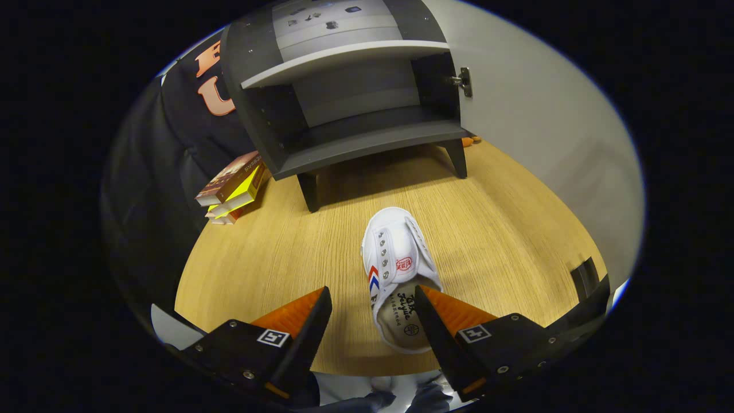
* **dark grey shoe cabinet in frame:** True
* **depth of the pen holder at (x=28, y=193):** Not in this picture
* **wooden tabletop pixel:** (x=504, y=241)
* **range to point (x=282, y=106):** 0.311 m
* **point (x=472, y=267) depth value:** 0.221 m
